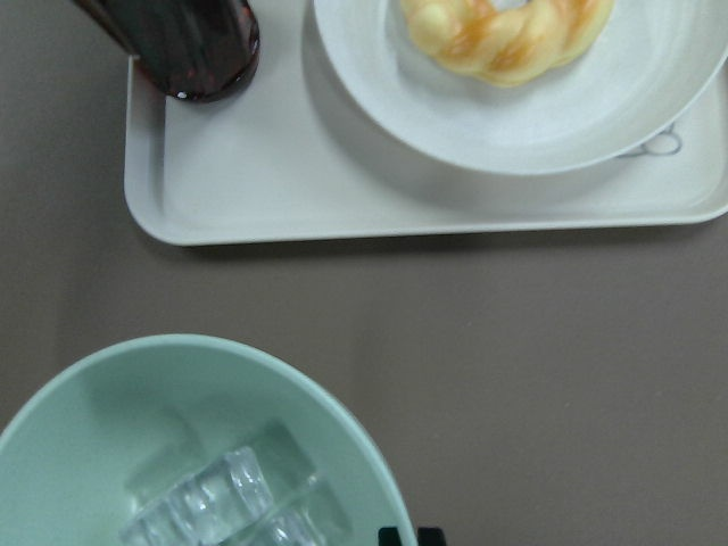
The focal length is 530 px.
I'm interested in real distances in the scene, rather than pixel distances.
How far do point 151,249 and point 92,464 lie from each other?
0.122 meters

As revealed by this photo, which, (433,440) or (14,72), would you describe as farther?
(14,72)

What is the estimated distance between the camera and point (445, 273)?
0.846ft

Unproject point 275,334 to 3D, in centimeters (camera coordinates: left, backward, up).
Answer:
(4.5, -26.2, -3.2)

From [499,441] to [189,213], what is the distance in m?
0.190

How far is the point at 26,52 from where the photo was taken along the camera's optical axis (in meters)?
0.294

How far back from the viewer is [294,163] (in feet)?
0.887

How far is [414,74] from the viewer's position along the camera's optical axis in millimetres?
268

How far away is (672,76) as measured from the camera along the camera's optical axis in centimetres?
25.0

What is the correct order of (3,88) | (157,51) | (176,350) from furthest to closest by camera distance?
(3,88), (157,51), (176,350)

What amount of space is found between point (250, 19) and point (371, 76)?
67mm

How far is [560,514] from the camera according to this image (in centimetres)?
24.0

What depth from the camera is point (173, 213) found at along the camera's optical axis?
271 mm

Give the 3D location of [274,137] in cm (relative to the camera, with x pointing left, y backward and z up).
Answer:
(4.7, -27.3, 7.0)

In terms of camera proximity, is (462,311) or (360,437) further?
(462,311)

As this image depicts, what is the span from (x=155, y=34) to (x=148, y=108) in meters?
0.061

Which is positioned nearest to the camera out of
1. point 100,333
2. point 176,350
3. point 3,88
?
point 176,350

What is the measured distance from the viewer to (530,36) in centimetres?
23.9

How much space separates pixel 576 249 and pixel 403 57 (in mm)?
130

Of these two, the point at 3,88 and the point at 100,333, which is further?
the point at 3,88

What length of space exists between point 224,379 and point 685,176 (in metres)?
0.230

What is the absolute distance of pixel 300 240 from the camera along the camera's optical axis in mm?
266

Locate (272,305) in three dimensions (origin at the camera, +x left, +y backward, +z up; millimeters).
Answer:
(47, -264, -17)
